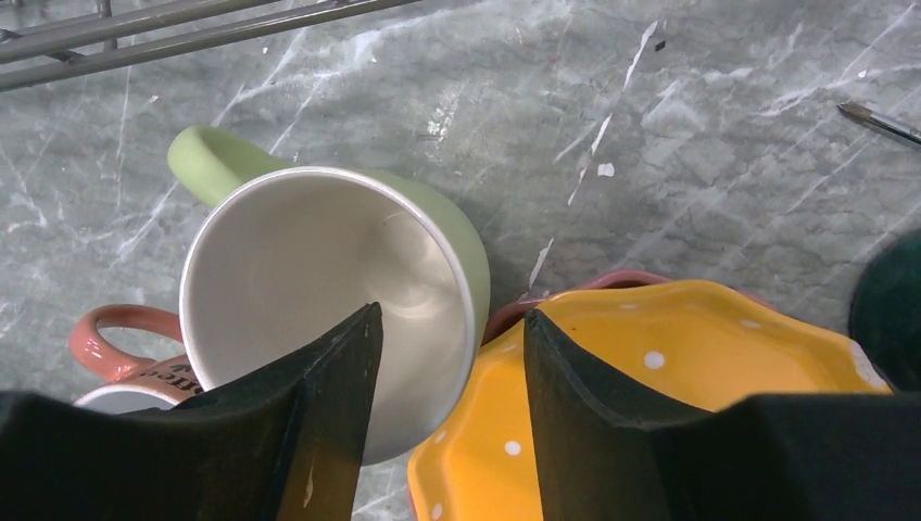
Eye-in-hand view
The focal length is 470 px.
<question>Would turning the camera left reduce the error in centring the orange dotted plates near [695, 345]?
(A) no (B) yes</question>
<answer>A</answer>
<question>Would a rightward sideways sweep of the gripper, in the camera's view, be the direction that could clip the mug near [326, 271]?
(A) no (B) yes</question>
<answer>A</answer>
